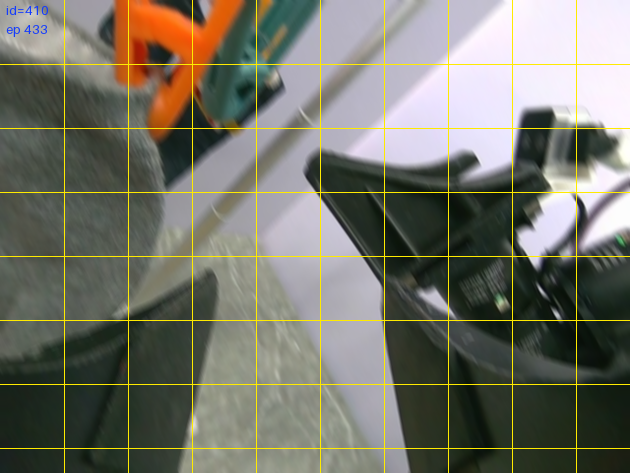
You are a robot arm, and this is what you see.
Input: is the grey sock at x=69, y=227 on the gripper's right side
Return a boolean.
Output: false
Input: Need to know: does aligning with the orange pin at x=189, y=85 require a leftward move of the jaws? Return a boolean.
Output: true
